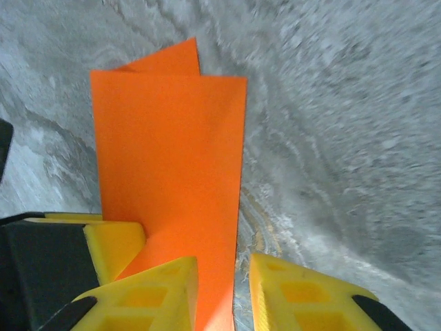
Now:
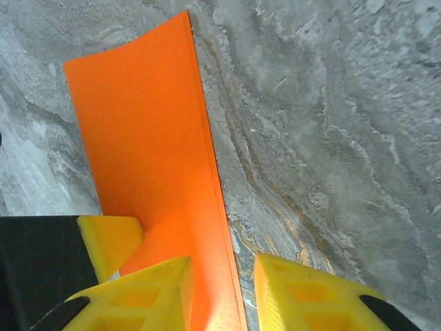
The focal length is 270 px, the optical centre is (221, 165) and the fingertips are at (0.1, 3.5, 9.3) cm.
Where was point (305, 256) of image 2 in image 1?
[259, 237]
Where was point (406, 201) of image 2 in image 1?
[325, 186]
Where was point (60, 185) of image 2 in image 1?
[54, 188]
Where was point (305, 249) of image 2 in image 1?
[259, 231]
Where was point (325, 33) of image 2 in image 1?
[265, 60]
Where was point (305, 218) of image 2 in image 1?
[257, 205]
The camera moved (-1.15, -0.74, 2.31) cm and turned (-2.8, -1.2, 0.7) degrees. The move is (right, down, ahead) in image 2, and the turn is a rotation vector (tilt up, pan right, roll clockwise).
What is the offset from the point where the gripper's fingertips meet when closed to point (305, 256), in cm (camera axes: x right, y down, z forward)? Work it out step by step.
In image 1: (259, 237)
Lens distortion: small
With the camera's turn undone = (259, 237) rotated by (2.8, 1.2, -0.7) degrees = (265, 223)
Disparity in x = 265 − 305 = -40 px
Pixels from centre = 265 − 221 = 44 px
Depth = (focal length × move right − pixels from centre × move ahead) ÷ disparity = (270 × (-1.15) − 44 × 2.31) ÷ (-40) = (-310.5 − 101.64) ÷ (-40) = -412.14 ÷ (-40) = 10.3 cm
Right of the camera = (x − centre x) × depth ÷ focal length = (305 − 221) × 10.3 ÷ 270 = 3.2 cm
Down from the camera = (y − centre y) × depth ÷ focal length = (256 − 165) × 10.3 ÷ 270 = 3.5 cm
Offset = (right, down, depth) − fingertips = (3.2, 3.5, 10.3) − (0.1, 3.5, 9.3) = (3.1, 0.0, 1.0) cm
Between the fingers? maybe
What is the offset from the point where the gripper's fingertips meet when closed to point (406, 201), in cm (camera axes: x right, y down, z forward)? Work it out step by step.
In image 1: (325, 186)
Lens distortion: small
With the camera's turn undone = (325, 186) rotated by (2.8, 1.2, -0.7) degrees = (331, 172)
Disparity in x = 331 − 406 = -75 px
Pixels from centre = 331 − 221 = 110 px
Depth = (focal length × move right − pixels from centre × move ahead) ÷ disparity = (270 × (-1.15) − 110 × 2.31) ÷ (-75) = (-310.5 − 254.1) ÷ (-75) = -564.6 ÷ (-75) = 7.5 cm
Right of the camera = (x − centre x) × depth ÷ focal length = (406 − 221) × 7.5 ÷ 270 = 5.1 cm
Down from the camera = (y − centre y) × depth ÷ focal length = (201 − 165) × 7.5 ÷ 270 = 1.0 cm
Offset = (right, down, depth) − fingertips = (5.1, 1.0, 7.5) − (0.1, 3.5, 9.3) = (5.0, -2.5, -1.8) cm
Between the fingers? no
